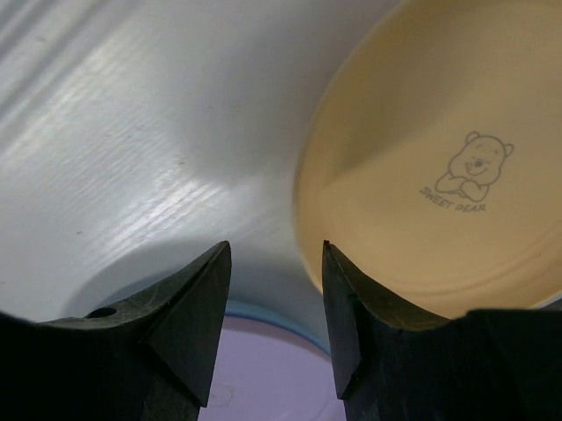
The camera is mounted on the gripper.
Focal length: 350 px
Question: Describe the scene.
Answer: Two black gripper fingers reach in from the bottom of the view, above a shiny, silvery-grey surface. A tan-yellow plate with a cartoon bear on it fills much of the right side. Below, partly hidden by the fingers, is a pale purple-pink plate-like item with a bluish rim beside it.

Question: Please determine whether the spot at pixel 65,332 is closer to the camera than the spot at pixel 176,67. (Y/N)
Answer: Y.

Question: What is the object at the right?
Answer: It is a round, tan-yellow plate with a small cartoon bear printed on it.

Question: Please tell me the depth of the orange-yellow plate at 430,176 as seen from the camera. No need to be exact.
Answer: 19 centimeters.

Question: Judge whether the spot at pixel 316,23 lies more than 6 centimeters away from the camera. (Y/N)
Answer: Y.

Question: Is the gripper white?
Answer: No, the gripper's fingers are black.

